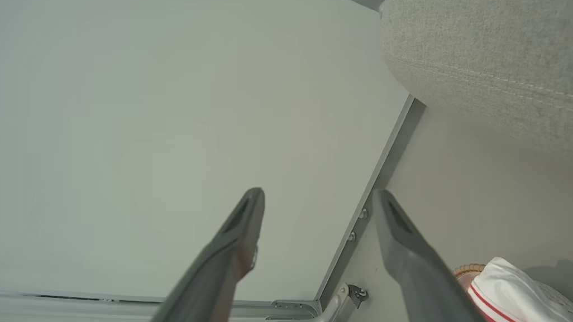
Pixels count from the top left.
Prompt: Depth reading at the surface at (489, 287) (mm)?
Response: Approximately 302 mm

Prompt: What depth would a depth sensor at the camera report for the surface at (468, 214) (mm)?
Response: Approximately 556 mm

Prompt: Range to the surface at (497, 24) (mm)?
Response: Approximately 182 mm

